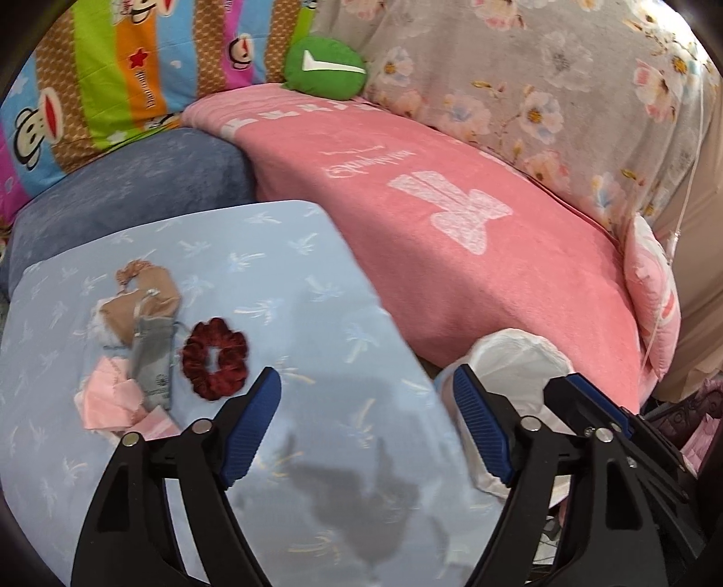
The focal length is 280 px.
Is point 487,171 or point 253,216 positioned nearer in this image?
point 253,216

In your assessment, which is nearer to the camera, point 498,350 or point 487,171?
point 498,350

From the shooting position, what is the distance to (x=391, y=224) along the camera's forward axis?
0.43 metres

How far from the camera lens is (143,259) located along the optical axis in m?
0.30

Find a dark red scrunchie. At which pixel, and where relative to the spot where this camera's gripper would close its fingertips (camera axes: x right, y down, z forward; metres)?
(215, 359), offset (-0.155, 0.031, 0.118)

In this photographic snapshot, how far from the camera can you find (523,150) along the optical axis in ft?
2.47

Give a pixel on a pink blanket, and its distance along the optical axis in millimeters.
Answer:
(452, 253), 406 millimeters

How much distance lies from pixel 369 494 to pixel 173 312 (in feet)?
0.92

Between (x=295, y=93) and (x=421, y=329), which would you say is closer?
(x=421, y=329)

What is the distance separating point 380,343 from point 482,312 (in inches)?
7.31

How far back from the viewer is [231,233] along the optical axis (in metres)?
0.38

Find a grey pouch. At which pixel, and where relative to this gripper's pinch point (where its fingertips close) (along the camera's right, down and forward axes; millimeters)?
(151,357), offset (-211, 26, 75)

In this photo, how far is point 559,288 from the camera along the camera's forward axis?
0.43 meters

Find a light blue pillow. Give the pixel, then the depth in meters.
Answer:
(288, 280), 0.347 meters

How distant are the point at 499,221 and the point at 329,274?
0.37 meters

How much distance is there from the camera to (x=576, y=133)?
57.6cm

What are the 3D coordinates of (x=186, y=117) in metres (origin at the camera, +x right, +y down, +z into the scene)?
(-0.612, -0.602, 0.644)

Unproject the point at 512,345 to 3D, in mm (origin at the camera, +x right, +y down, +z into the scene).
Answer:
(213, 74, 364)

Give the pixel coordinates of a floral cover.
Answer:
(542, 81)

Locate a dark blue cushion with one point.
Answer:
(135, 194)

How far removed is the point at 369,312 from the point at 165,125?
953mm

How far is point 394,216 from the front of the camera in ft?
1.42

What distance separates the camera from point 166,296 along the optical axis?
0.867ft
